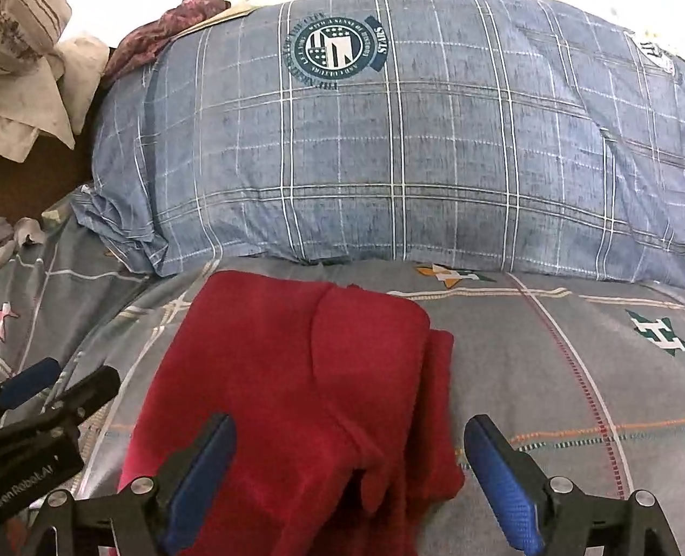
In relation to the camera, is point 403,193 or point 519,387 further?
point 403,193

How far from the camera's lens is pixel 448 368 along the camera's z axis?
22.2cm

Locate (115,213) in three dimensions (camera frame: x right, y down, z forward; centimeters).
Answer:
(-40.8, -13.0, 49.7)

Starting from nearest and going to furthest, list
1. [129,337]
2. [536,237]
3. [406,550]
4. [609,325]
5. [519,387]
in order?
[406,550] → [519,387] → [609,325] → [129,337] → [536,237]

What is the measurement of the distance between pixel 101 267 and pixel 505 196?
615 mm

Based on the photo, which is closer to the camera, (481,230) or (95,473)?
(95,473)

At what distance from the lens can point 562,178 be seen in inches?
14.64

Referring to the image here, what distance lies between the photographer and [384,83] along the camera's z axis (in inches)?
16.21

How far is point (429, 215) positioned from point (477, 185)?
7.8cm

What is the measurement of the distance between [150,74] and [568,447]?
0.808 m

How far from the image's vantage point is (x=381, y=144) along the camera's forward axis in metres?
0.431

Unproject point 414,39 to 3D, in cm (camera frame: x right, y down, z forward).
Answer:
(10.1, -35.0, 38.5)

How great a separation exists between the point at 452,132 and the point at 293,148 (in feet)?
0.730

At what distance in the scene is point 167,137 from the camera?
1.618ft

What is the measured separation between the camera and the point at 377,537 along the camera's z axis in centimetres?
12.5

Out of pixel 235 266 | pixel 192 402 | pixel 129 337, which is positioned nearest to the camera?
pixel 192 402

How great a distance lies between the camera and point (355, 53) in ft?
1.342

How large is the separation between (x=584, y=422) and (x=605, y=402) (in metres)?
0.033

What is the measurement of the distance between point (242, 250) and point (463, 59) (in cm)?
43.6

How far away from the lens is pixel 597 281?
36.3 cm

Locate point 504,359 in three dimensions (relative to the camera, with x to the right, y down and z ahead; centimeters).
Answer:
(14.0, 6.7, 25.7)

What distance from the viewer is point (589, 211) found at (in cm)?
36.5

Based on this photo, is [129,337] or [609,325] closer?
[609,325]
